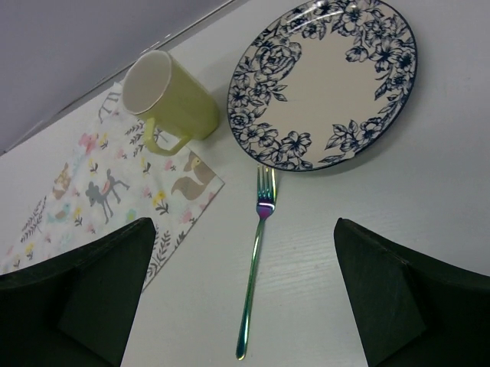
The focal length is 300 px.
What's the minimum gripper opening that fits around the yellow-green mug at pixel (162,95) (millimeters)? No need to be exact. 83 millimetres
